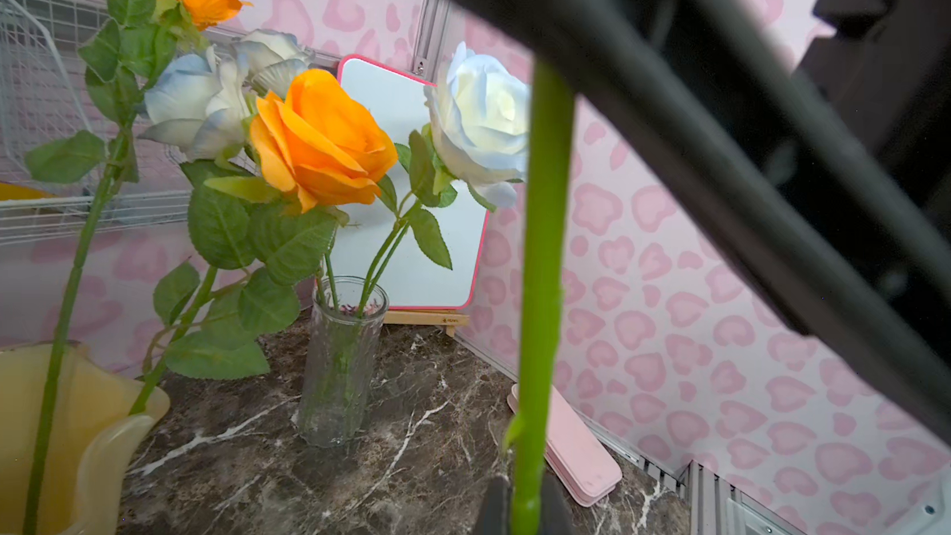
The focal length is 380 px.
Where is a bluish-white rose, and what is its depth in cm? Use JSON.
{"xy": [479, 101], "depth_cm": 18.6}
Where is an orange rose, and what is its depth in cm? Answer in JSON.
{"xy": [326, 151], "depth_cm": 17.4}
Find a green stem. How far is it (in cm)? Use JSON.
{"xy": [200, 299], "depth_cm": 22.9}
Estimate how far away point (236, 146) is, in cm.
25.5
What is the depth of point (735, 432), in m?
0.67
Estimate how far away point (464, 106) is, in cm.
18.8
